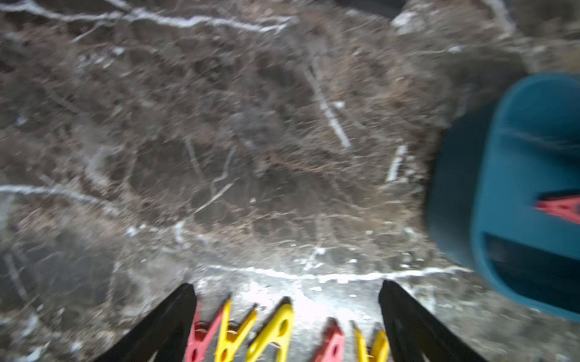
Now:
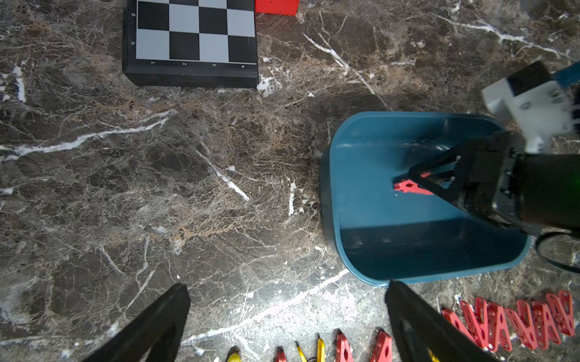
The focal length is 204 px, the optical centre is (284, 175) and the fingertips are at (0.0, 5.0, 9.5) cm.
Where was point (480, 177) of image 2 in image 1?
out of view
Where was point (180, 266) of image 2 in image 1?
[257, 190]
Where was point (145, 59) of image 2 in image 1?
out of view
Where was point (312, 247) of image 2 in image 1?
[403, 227]
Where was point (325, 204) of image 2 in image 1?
[444, 185]
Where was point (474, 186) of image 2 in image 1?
out of view
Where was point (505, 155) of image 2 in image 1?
out of view
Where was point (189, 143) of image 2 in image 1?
[302, 60]
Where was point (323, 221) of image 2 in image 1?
[428, 203]
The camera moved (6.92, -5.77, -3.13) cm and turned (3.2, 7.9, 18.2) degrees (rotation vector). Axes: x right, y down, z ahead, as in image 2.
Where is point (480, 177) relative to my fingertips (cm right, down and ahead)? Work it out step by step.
In image 1: out of view, so can't triangulate
Estimated depth ≈ 17.8 cm
Right of the camera = (x - centre x) * depth / focal length = (480 - 284) * 17.8 / 204 = 17.1 cm
Down from the camera = (y - centre y) * depth / focal length = (177 - 175) * 17.8 / 204 = 0.2 cm
From the fingertips = (right, down, depth) - fingertips = (17.1, 0.2, 17.8) - (0.0, 5.0, 9.5) = (17.1, -4.8, 8.3) cm
Between the fingers? no
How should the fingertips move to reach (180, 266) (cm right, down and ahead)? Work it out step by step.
In image 1: (257, 190)
Lens distortion: small
With the camera's turn undone = (257, 190) rotated by (-3.2, -7.9, -18.2) degrees = (236, 214)
Parallax in x = 236 - 180 = 56 px
Pixels from centre = 236 - 284 = -48 px
Depth = (focal length * move right - pixels from centre * move ahead) / parallax = (204 * 6.92 - (-48) * (-3.13)) / 56 = (1411.68 - 150.24) / 56 = 1261.44 / 56 = 22.5 cm
Right of the camera ≈ -11.6 cm
Down from the camera ≈ 9.4 cm
From the fingertips = (right, down, depth) - fingertips = (-11.6, 9.4, 22.5) - (0.0, 5.0, 9.5) = (-11.6, 4.4, 13.0) cm
Between the fingers? no
